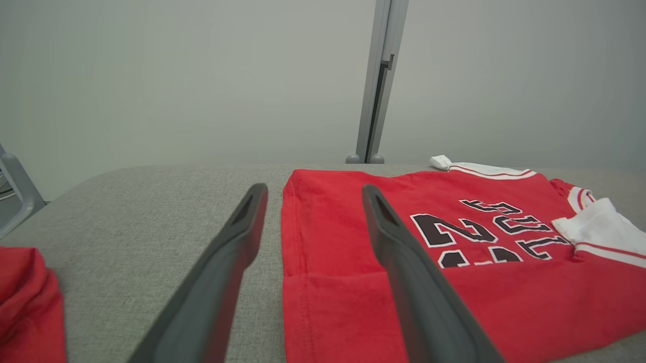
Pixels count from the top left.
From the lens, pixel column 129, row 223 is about 27.3 cm away.
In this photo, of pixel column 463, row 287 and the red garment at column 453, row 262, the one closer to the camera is pixel column 463, row 287.
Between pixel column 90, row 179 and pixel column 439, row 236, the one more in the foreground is pixel column 439, row 236.
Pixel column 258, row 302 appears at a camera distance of 19.5 cm.
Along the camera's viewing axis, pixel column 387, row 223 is 8.4 cm out.
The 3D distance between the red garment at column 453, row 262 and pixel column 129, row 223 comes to 34.1 cm.
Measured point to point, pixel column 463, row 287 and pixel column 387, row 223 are 15.9 cm apart.
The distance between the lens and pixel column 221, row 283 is 6.4 cm.
